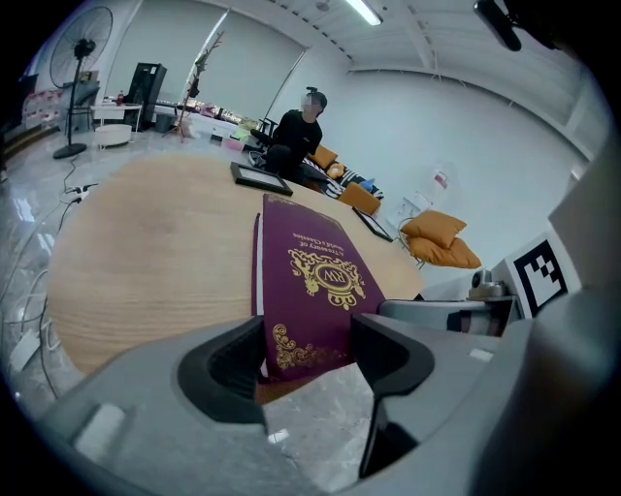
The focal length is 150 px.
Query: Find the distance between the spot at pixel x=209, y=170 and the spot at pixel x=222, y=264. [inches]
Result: My estimate is 10.9 in.
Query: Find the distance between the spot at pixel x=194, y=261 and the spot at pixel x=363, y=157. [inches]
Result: My estimate is 96.3 in.
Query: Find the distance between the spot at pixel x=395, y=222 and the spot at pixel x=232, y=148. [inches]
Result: My estimate is 105.1 in.
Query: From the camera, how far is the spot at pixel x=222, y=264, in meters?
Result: Somewhere near 0.140 m.
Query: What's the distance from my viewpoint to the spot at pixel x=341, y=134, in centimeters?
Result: 219.2 cm.
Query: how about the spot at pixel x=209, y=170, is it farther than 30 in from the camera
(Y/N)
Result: N.
